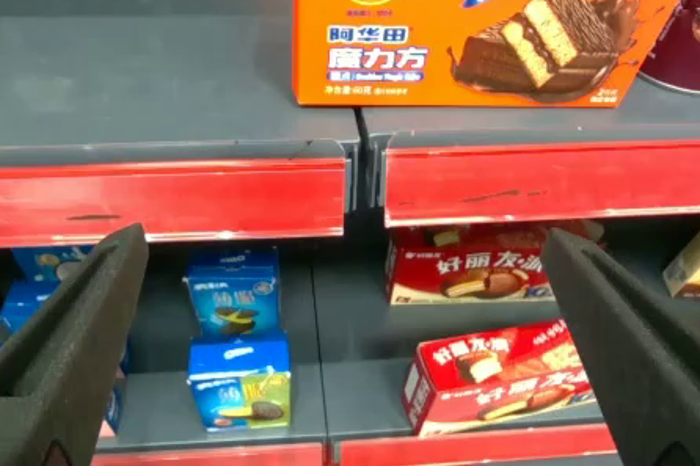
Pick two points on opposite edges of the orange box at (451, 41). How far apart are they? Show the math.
Physical size ≈ 18.3 cm
Edge pixels: (294, 41), (653, 41)
Size in the image = 653 - 294 = 359 px
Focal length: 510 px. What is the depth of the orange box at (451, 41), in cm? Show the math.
Depth = focal length × physical size / size in the image = 510 × 18.3 / 359 = 26.0 cm
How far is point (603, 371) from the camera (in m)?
0.101
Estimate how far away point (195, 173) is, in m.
0.265
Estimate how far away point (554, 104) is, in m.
0.285
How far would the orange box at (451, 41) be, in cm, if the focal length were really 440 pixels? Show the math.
Depth = focal length × physical size / size in the image = 440 × 18.3 / 359 = 22.4 cm
